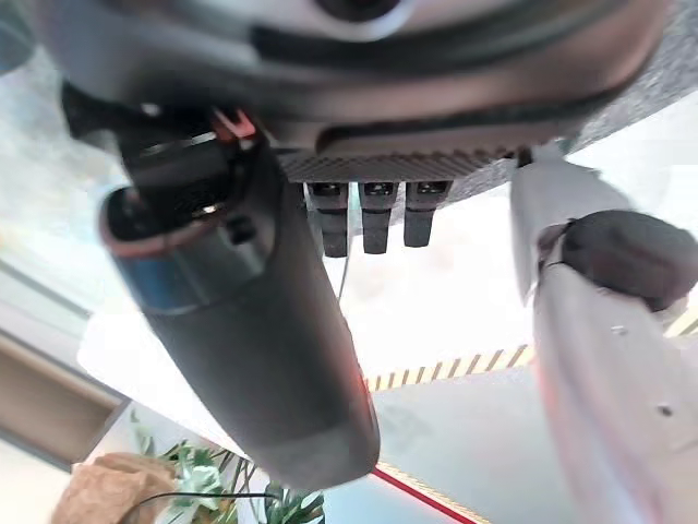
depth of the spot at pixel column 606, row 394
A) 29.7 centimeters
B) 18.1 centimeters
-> B)
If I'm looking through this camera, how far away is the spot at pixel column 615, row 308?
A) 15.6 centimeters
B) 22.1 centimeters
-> B)
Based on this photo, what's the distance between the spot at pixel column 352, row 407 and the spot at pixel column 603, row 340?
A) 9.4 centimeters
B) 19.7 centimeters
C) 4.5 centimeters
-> B)
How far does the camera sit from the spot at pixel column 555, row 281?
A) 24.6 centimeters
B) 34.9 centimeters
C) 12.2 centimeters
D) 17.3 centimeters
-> A)
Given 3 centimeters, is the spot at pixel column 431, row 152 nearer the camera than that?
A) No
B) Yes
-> A)
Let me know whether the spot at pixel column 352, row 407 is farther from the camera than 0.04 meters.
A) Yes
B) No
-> A)
